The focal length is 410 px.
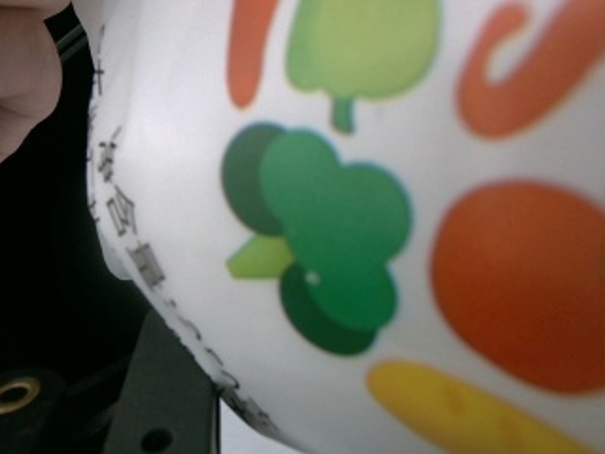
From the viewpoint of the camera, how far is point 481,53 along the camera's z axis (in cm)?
4.0

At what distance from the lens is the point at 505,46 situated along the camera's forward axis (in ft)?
0.127

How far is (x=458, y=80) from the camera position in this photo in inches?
1.63

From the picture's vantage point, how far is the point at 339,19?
0.045 metres

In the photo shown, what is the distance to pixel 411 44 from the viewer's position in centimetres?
4.2

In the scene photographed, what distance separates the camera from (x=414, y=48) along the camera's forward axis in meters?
0.042
